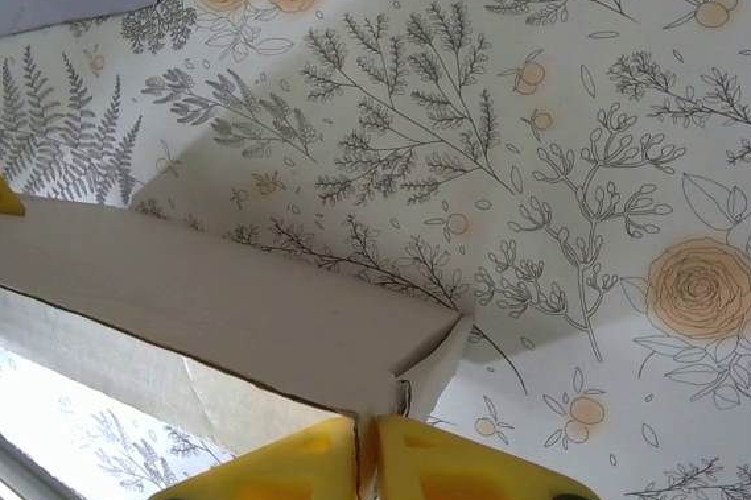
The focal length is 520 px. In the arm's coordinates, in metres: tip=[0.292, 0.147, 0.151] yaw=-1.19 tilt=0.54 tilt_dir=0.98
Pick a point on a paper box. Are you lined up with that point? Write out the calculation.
Paper box: pixel (240, 343)
Spot straight below the gripper: (458, 333)
Offset right in the image ≈ -0.031 m
Offset up in the image ≈ 0.014 m
Image right, in the arm's axes = (cos(yaw), sin(yaw)) = (cos(-1.19), sin(-1.19)) = (0.372, -0.928)
Image up, in the arm's axes = (-sin(yaw), cos(yaw)) = (0.928, 0.372)
Move = offset right · image right + offset up · image up = -0.031 · (0.372, -0.928) + 0.014 · (0.928, 0.372) = (0.001, 0.034) m
New position = tip + move = (0.292, 0.147) + (0.001, 0.034) = (0.293, 0.181) m
Length of the move = √(0.001² + 0.034²) = 0.034 m
Lined up (within 0.02 m)? 0.034 ≥ 0.02, so no
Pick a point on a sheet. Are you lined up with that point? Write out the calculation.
Sheet: pixel (507, 125)
Spot straight below the gripper: (458, 333)
Offset right in the image ≈ 0.020 m
Offset up in the image ≈ 0.084 m
Image right, in the arm's axes = (cos(yaw), sin(yaw)) = (cos(-1.19), sin(-1.19)) = (0.372, -0.928)
Image up, in the arm's axes = (-sin(yaw), cos(yaw)) = (0.928, 0.372)
Move = offset right · image right + offset up · image up = 0.020 · (0.372, -0.928) + 0.084 · (0.928, 0.372) = (0.085, 0.013) m
New position = tip + move = (0.292, 0.147) + (0.085, 0.013) = (0.377, 0.160) m
Length of the move = √(0.085² + 0.013²) = 0.086 m
Lined up (within 0.02 m)? 0.086 ≥ 0.02, so no
